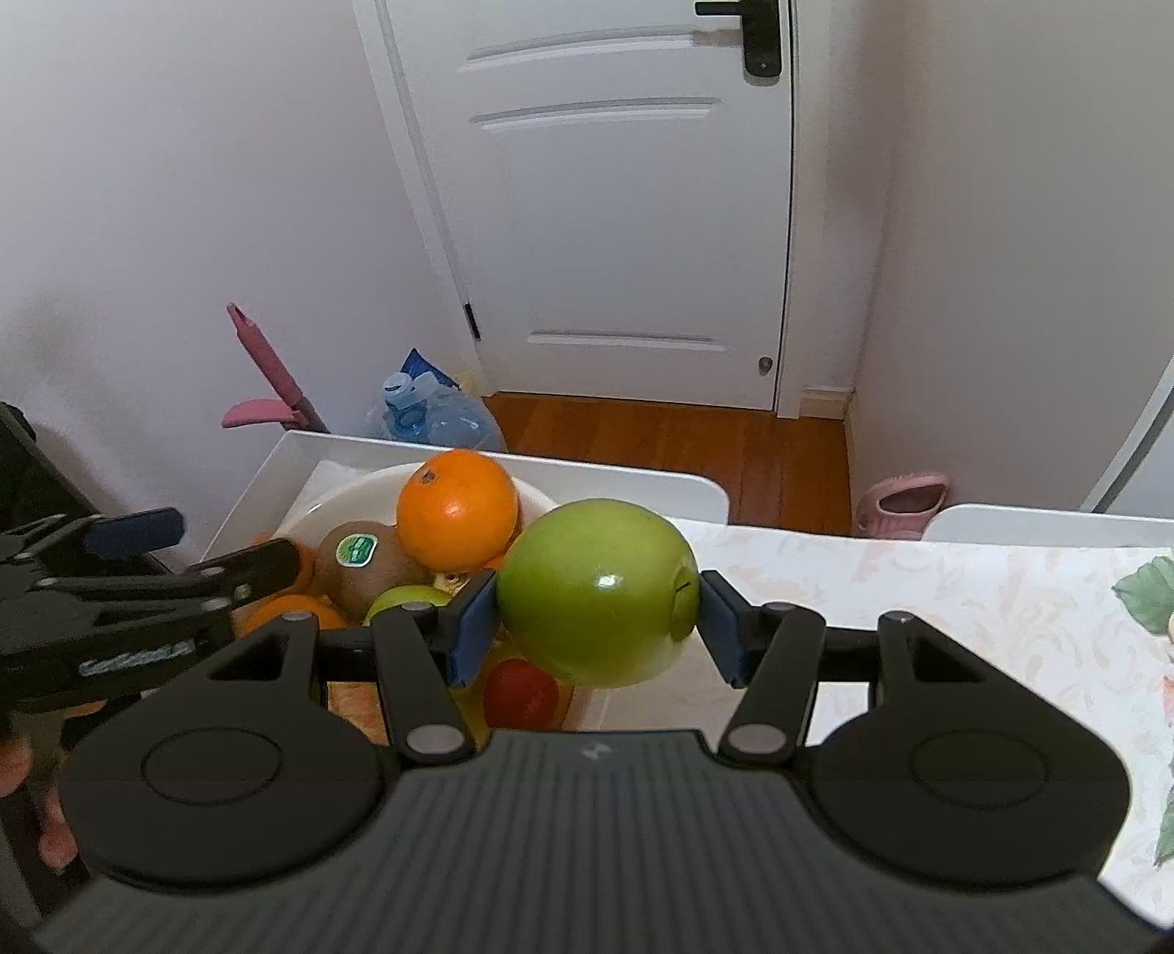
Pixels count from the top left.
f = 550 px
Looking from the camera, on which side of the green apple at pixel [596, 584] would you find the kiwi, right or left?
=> left
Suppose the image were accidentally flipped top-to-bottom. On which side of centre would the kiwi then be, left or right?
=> left
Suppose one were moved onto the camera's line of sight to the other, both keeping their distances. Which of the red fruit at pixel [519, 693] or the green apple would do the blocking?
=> the green apple
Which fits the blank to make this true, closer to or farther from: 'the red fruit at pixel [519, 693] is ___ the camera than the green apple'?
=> farther from
